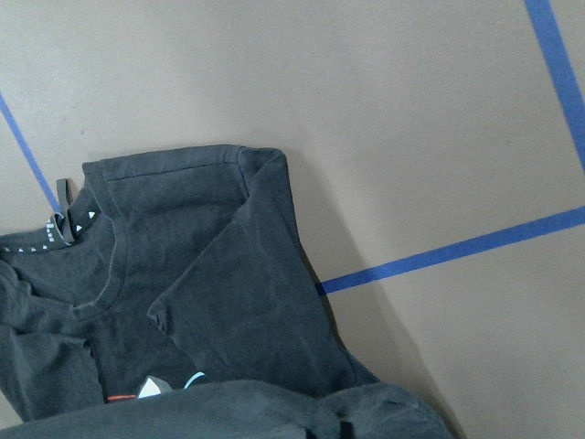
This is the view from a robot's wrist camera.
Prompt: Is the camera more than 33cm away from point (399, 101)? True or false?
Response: false

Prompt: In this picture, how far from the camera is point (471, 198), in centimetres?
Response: 24.9

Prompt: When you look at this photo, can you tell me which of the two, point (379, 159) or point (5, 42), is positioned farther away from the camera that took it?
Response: point (5, 42)

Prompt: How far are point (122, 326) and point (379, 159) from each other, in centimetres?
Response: 28.8

